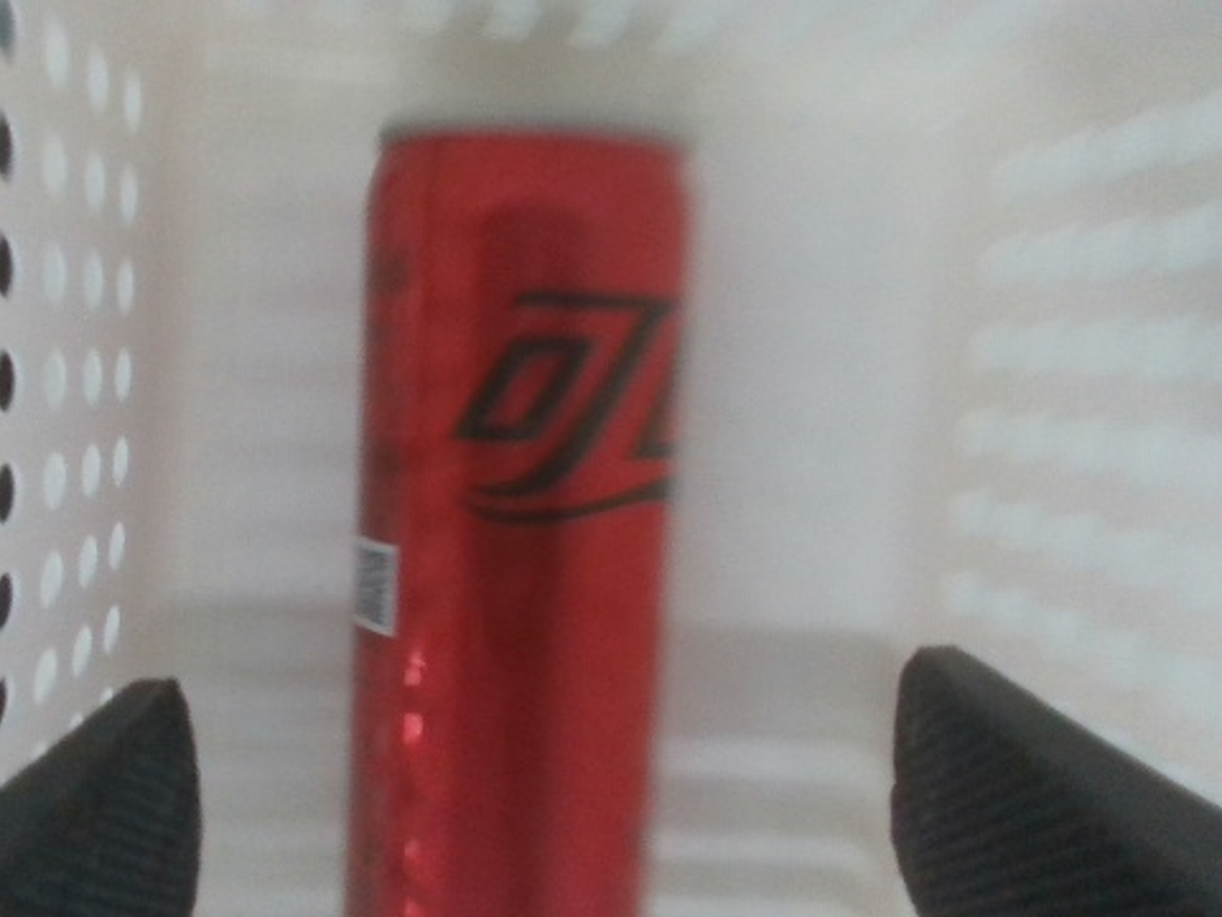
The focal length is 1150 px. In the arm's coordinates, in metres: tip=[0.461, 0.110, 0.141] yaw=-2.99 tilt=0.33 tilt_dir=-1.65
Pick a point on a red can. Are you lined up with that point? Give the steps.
Red can: pixel (518, 510)
Going straight down, the gripper lands at: (512, 642)
Error right in the image: about 0.001 m
Error up in the image: about 0.020 m
Image right, in the arm's axes = (cos(yaw), sin(yaw)) = (cos(-2.99), sin(-2.99)) = (-0.989, -0.151)
Image up, in the arm's axes = (-sin(yaw), cos(yaw)) = (0.151, -0.989)
Move = error right * image right + error up * image up = 0.001 * (-0.989, -0.151) + 0.020 * (0.151, -0.989) = (0.002, -0.020) m
Target = tip + move = (0.461, 0.110) + (0.002, -0.020) = (0.463, 0.090) m
Length of the move = sqrt(0.002^2 + (-0.020)^2) = 0.02010 m
Lined up (within 0.02 m)? 0.02010 >= 0.02, so no
